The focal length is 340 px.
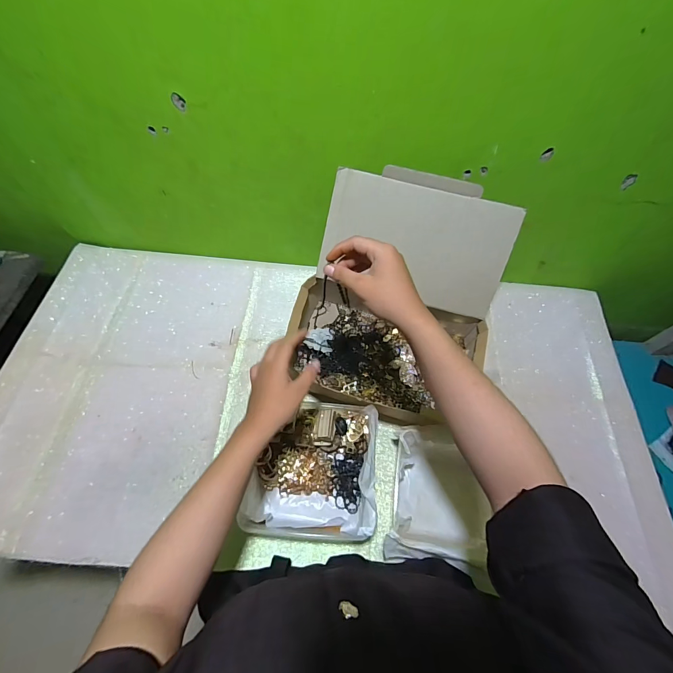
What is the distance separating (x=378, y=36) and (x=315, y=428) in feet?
1.789

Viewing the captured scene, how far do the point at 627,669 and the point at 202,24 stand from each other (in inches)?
26.88

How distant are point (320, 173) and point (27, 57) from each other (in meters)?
0.422

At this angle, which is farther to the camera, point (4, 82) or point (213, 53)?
point (4, 82)

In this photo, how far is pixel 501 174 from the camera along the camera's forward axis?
21.12 inches

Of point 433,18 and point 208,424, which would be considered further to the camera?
point 208,424

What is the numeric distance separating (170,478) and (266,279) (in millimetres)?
430

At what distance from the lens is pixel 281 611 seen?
24.2 cm

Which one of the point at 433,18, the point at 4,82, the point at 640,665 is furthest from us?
the point at 4,82

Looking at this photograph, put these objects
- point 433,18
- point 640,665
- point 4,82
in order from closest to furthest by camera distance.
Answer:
point 640,665 < point 433,18 < point 4,82

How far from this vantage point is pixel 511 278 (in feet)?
2.458

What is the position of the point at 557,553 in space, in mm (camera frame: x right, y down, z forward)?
(167, 163, 255)

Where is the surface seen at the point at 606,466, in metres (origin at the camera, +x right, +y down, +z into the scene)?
(0.467, 0.225, 0.585)

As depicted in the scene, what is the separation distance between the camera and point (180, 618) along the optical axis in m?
0.302

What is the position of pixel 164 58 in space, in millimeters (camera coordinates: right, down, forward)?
(-222, -360, 437)

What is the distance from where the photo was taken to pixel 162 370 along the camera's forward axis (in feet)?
2.175

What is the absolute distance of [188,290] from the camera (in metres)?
0.744

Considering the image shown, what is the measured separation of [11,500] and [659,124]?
1.110m

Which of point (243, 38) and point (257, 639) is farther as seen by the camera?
point (243, 38)

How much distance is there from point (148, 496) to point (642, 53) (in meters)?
0.900

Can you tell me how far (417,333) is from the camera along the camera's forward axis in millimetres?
339

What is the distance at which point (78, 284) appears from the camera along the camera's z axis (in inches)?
28.44

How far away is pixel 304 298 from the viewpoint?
2.027 ft
